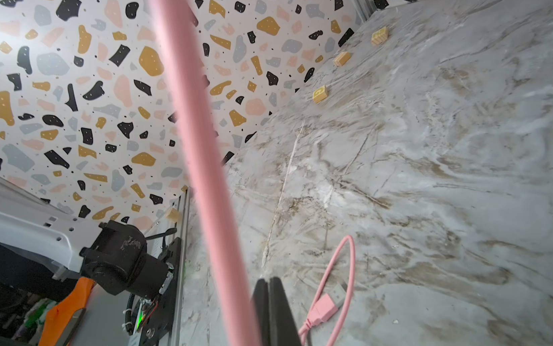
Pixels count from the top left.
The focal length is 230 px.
<question>Give me the depth of point 183,239. I need it in centimeters.</question>
<answer>Depth: 52.1 cm.</answer>
<question>Give me the depth of point 416,300. I need it in centimeters.</question>
<answer>Depth: 19.1 cm.</answer>
<question>Give me the depth of point 502,81. I need it in centimeters.</question>
<answer>Depth: 25.2 cm.</answer>
<question>Give me the depth of point 448,4. I need it in centimeters.</question>
<answer>Depth: 40.1 cm.</answer>
<question>Give me the depth of point 152,25. I need it in centimeters.</question>
<answer>Depth: 52.9 cm.</answer>
<question>Give me the depth of point 437,146. I need it in centimeters.</question>
<answer>Depth: 25.6 cm.</answer>
